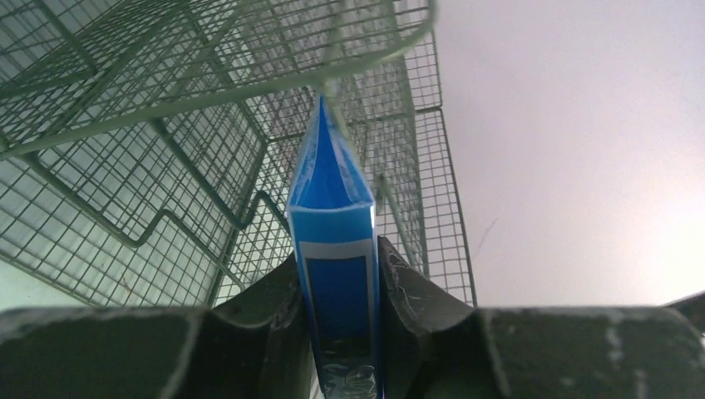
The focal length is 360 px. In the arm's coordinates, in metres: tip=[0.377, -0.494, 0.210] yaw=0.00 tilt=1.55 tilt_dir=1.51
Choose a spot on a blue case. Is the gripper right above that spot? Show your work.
Blue case: at (331, 199)
Where the gripper would land: (11, 295)
Error right in the image: about -0.066 m, ignoring height (the point only appears right of the landing spot because of the viewpoint)
Error up in the image: about -0.026 m, ignoring height (the point only appears above the landing spot because of the viewpoint)
Image right, in the arm's axes = (cos(yaw), sin(yaw)) = (cos(0.00), sin(0.00)) = (1.000, 0.000)
Image up, in the arm's axes = (-sin(yaw), cos(yaw)) = (0.000, 1.000)
Move = error right * image right + error up * image up = -0.066 * (1.000, 0.000) + (-0.026) * (0.000, 1.000) = (-0.066, -0.026) m
Goal = tip + move = (0.377, -0.494) + (-0.066, -0.026) = (0.311, -0.520) m
Length of the move = sqrt((-0.066)^2 + (-0.026)^2) = 0.071 m
Lined up (within 0.02 m)? 0.071 >= 0.02, so no
